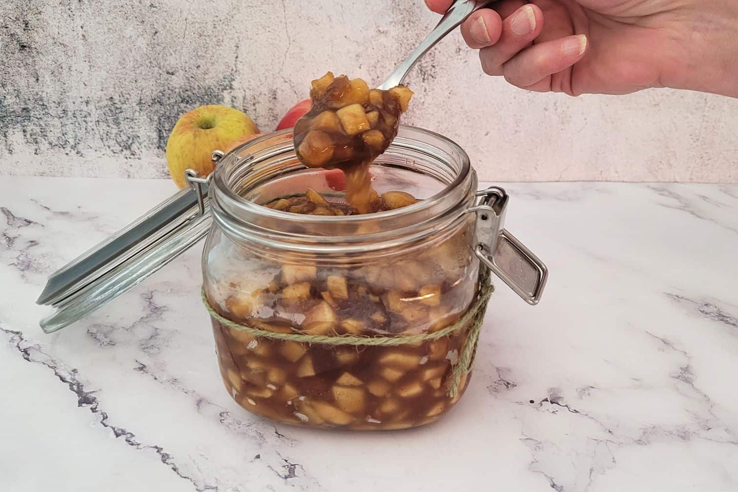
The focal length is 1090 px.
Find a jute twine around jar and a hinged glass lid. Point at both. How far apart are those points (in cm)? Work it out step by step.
Jute twine around jar: pixel (393, 341), depth ≈ 39.5 cm
Hinged glass lid: pixel (129, 255), depth ≈ 45.7 cm
Difference across the image ≈ 11.6 cm
Depth difference = 45.7 − 39.5 = 6.2 cm
Total distance = √(difference across the image² + depth difference²) = √(11.6² + 6.2²) = 13.2 cm
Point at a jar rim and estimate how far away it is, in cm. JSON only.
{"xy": [339, 227], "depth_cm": 38.6}
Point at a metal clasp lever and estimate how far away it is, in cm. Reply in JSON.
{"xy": [505, 248], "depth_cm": 42.7}
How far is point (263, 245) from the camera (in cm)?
39.8
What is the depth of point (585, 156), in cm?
65.9
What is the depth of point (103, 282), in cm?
45.3
